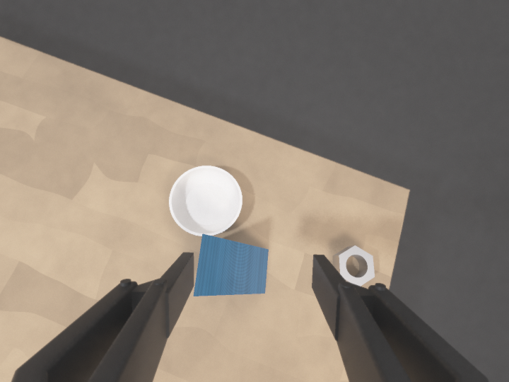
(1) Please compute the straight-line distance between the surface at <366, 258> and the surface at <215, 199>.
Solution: 183 mm
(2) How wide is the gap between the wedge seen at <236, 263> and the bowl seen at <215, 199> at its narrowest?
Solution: 6 mm
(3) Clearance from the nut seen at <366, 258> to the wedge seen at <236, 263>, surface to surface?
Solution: 75 mm
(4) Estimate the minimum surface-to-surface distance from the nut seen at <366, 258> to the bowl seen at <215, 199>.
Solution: 118 mm
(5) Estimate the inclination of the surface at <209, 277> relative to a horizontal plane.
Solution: 54°
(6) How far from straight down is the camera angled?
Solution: 16°
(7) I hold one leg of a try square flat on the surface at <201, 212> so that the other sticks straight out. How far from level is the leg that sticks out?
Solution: 90°
